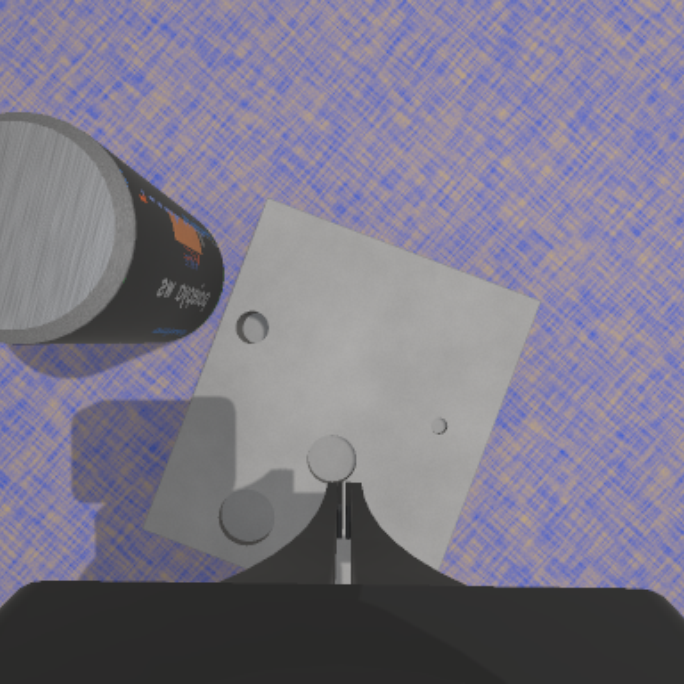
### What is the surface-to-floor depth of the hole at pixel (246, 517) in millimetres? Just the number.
5

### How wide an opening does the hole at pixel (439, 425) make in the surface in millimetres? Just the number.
7

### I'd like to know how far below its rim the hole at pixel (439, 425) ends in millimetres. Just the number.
3

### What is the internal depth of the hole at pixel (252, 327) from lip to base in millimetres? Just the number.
17

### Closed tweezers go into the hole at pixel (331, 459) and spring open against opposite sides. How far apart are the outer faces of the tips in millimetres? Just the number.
22

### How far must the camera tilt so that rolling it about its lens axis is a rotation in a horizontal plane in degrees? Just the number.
1

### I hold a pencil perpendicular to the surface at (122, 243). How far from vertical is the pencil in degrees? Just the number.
44

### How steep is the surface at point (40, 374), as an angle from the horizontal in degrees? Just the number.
0

